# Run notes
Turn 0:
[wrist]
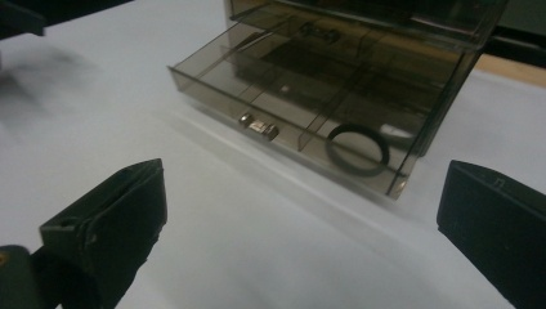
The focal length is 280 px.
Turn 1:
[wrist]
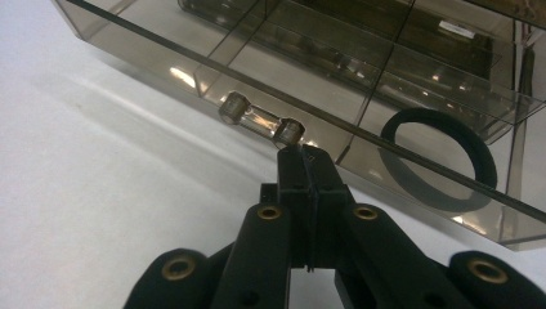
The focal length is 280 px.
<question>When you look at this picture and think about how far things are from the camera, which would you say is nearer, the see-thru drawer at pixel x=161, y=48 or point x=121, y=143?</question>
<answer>That's the see-thru drawer at pixel x=161, y=48.</answer>
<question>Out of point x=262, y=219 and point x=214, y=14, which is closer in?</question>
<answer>The nearer one is point x=262, y=219.</answer>
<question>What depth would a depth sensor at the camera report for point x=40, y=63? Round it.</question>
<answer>It's 17 cm away.</answer>
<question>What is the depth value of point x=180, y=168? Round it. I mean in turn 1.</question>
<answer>Roughly 14 cm from the viewpoint.</answer>
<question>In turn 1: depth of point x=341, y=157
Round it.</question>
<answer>About 11 cm from the camera.</answer>
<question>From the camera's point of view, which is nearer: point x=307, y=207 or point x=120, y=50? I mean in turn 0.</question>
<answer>Point x=307, y=207 is the nearer one.</answer>
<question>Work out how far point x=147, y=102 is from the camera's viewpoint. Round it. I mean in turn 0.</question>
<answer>Roughly 32 cm from the viewpoint.</answer>
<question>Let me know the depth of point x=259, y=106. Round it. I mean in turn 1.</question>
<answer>Roughly 11 cm.</answer>
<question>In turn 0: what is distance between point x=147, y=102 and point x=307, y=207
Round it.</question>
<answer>They're about 22 cm apart.</answer>
